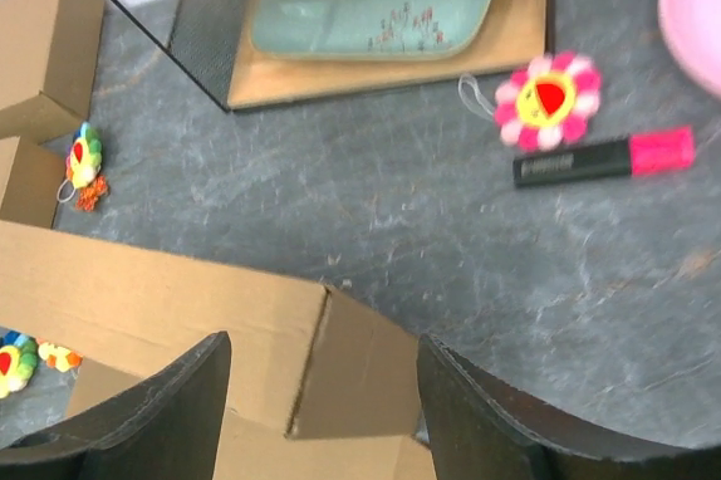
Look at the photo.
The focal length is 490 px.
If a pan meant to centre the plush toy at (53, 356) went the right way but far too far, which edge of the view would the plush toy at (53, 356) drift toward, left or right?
Right
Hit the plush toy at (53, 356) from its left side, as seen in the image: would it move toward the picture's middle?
Yes
